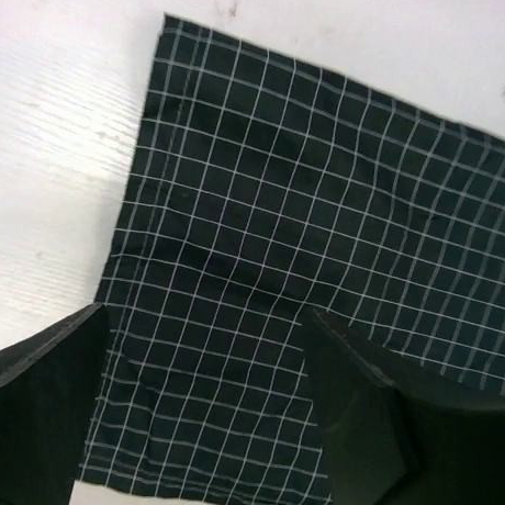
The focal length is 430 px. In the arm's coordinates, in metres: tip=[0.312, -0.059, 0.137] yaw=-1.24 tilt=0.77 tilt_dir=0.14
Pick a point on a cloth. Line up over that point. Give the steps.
Cloth: pixel (289, 187)
Going straight down, the gripper lands at: (178, 268)
Offset right in the image ≈ 0.069 m
Offset up in the image ≈ 0.050 m
Image right, in the arm's axes = (cos(yaw), sin(yaw)) = (cos(-1.24), sin(-1.24)) = (0.325, -0.946)
Image up, in the arm's axes = (-sin(yaw), cos(yaw)) = (0.946, 0.325)
Move = offset right · image right + offset up · image up = 0.069 · (0.325, -0.946) + 0.050 · (0.946, 0.325) = (0.070, -0.049) m
Goal = tip + move = (0.312, -0.059) + (0.070, -0.049) = (0.382, -0.108) m
Length of the move = √(0.070² + (-0.049)²) = 0.085 m
Lined up to begin with (within 0.02 m)? 0.085 ≥ 0.02, so no
